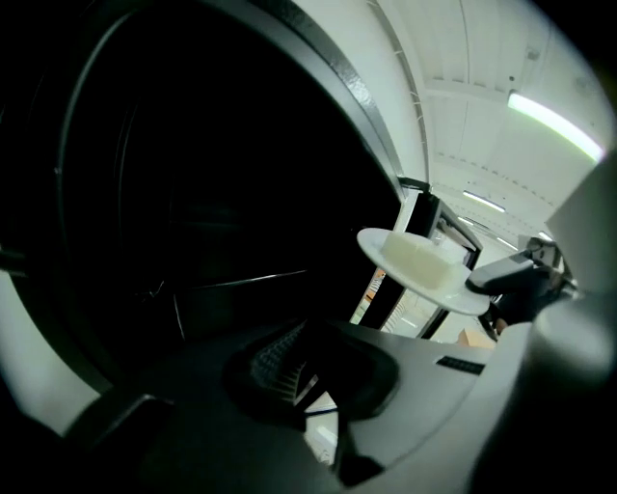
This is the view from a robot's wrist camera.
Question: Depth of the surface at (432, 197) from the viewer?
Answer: The depth is 19.5 cm.

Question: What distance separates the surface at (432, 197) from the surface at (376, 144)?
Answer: The distance is about 18.7 cm.

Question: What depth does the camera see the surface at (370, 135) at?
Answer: Approximately 8.4 cm.

